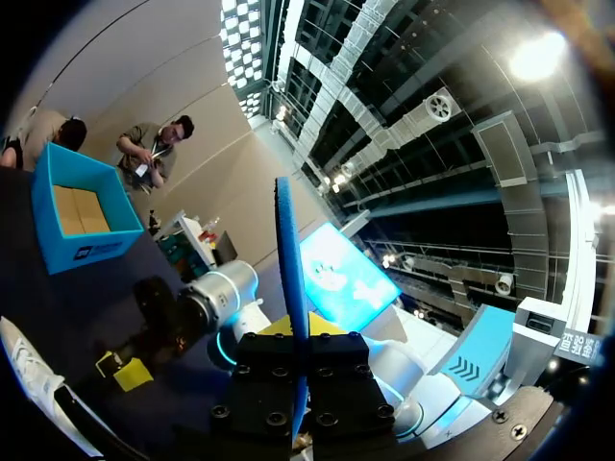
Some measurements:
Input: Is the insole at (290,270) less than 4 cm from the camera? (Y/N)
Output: N
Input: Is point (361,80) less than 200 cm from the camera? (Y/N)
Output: N
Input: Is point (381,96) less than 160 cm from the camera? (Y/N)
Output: N
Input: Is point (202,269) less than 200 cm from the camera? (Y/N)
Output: Y
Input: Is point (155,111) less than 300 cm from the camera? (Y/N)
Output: Y
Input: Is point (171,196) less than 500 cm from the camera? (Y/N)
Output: Y
